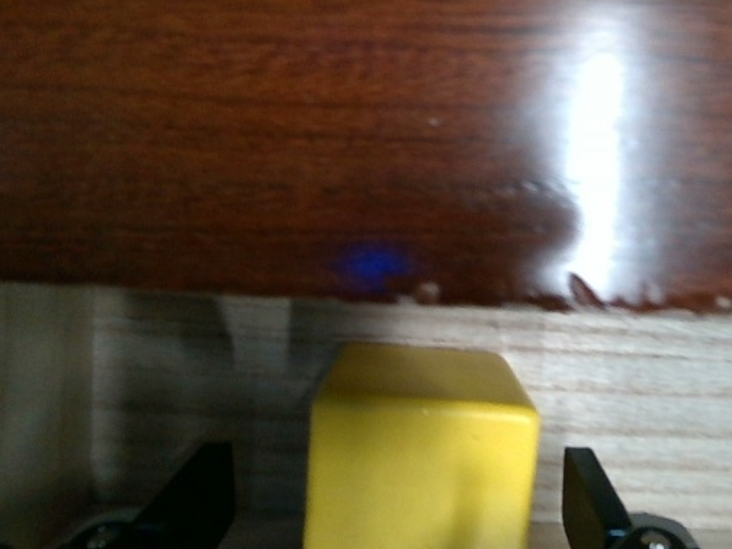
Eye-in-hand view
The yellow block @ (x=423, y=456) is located 1.8 inches from the end effector's fingertips.
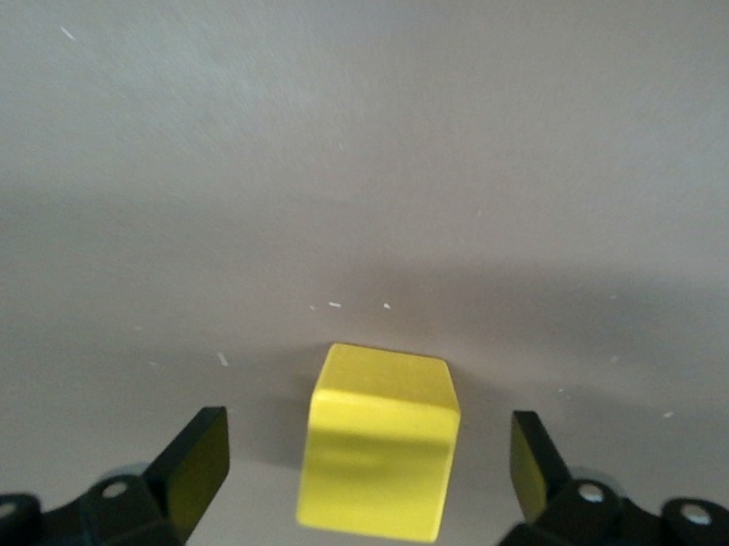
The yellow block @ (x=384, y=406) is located 0.3 inches from the end effector's fingertips.
